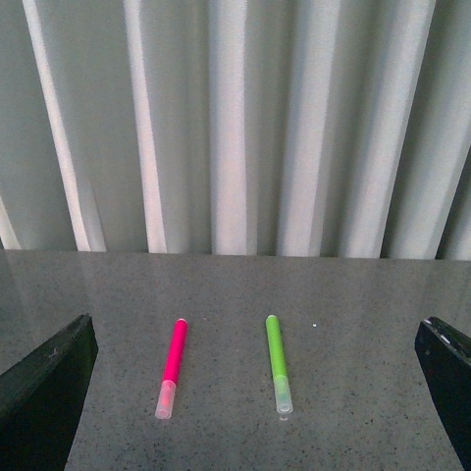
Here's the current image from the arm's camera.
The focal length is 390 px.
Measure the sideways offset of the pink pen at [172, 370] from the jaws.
57 millimeters left

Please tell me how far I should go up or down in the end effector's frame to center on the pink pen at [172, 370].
263 millimeters down

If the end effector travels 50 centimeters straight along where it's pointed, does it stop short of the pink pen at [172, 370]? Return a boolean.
False

